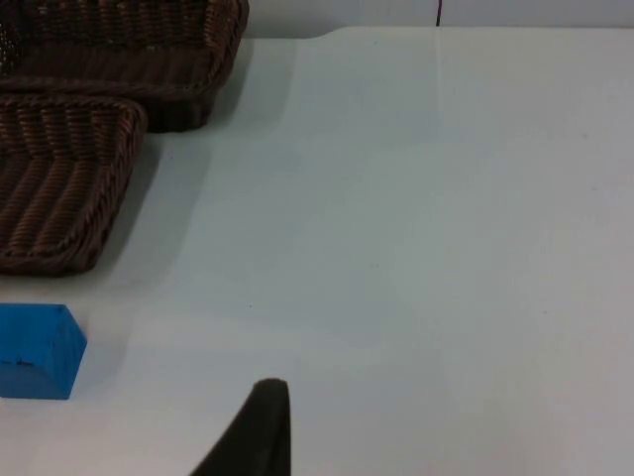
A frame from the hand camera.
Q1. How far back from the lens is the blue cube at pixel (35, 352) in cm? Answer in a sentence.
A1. Seen from the camera, the blue cube at pixel (35, 352) lies at a depth of 40.0 cm.

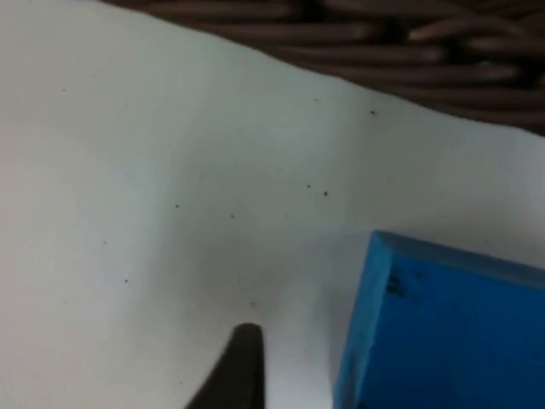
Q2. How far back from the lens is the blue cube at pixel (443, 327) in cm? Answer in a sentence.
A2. Seen from the camera, the blue cube at pixel (443, 327) lies at a depth of 9.0 cm.

